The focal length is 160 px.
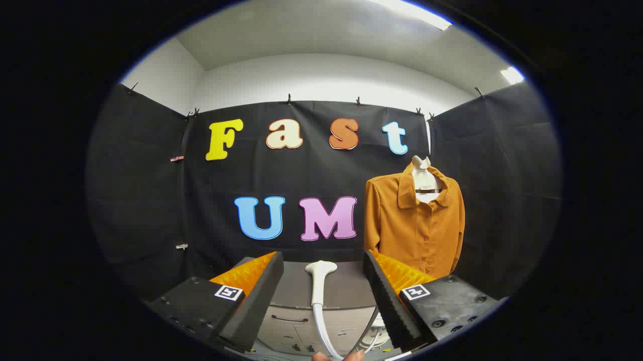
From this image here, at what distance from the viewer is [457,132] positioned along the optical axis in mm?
832

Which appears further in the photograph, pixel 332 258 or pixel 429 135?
pixel 429 135

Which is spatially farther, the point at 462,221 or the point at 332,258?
the point at 332,258

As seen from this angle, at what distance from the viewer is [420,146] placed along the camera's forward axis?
1.12 meters

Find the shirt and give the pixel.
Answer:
(414, 225)

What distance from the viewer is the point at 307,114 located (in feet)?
3.27

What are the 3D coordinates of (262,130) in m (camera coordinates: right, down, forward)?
(-0.391, -0.412, 0.938)

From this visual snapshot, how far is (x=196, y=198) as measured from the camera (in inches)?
32.90

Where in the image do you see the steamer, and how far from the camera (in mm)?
(319, 281), 454 mm

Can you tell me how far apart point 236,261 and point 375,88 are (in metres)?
1.84

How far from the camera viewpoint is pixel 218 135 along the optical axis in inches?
34.48

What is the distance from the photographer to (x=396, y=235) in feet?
1.50

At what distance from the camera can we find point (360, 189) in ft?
3.38

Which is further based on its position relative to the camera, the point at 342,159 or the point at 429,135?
the point at 429,135

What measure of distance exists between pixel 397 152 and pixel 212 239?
1.45m

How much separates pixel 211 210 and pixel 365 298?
993 mm

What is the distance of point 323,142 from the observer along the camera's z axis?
3.309 feet

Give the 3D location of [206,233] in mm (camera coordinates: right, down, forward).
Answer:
(-780, 356, 841)

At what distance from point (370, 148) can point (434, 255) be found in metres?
0.85
